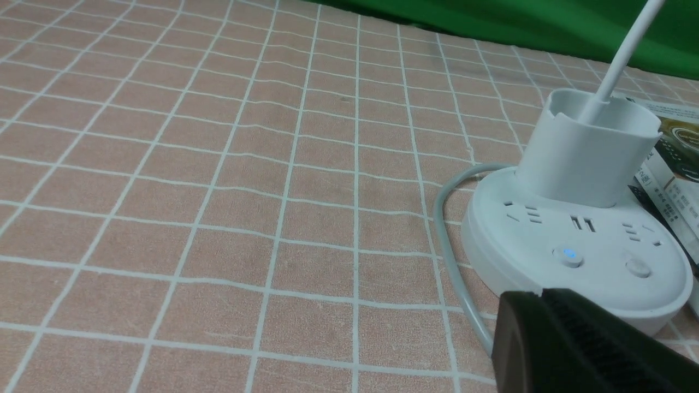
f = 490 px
Is it the case that the point at [8, 346] is closer to the camera than the point at [517, 262]? Write 1 for yes and 0 for no. 1
Is it the case that the point at [672, 85] is closer to the camera than the point at [449, 372]? Write 1 for yes and 0 for no. 0
Is it the case that the point at [343, 290] is closer to the camera than the point at [580, 371]? Write 1 for yes and 0 for no. 0
Can you measure the point at [580, 371] to the point at [672, 85]? Use a full sentence. The distance from the point at [580, 371] to the point at [672, 85] is 73.5 centimeters.
How far back from the lens is the point at [679, 165]? Use a full sentence. The camera's distance to the point at [679, 165] comes out to 38.3 centimeters.
